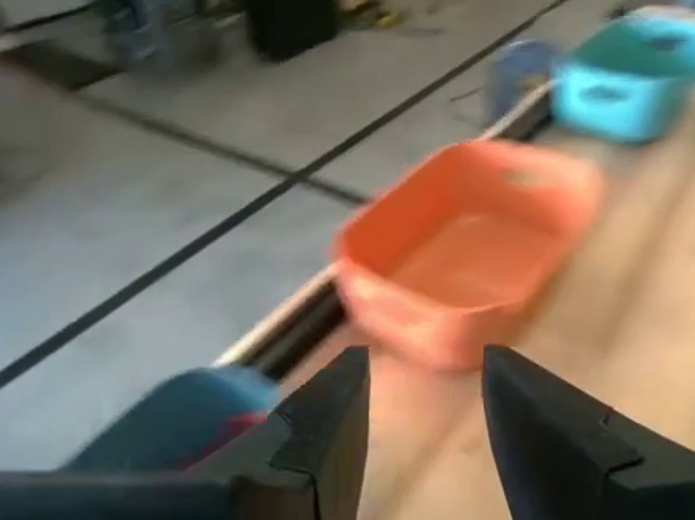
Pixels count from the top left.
Query: With the orange tub at pixel x=450, y=252 as the reference, is the basket at pixel x=633, y=83 down or up on screen?
Result: Up.
Query: Does the gripper lie to the right of the basket at pixel x=633, y=83 in the frame?
Result: No.
Query: left or right: which way does the basket at pixel x=633, y=83 go to reach the orange tub at pixel x=450, y=252?
Result: Left.
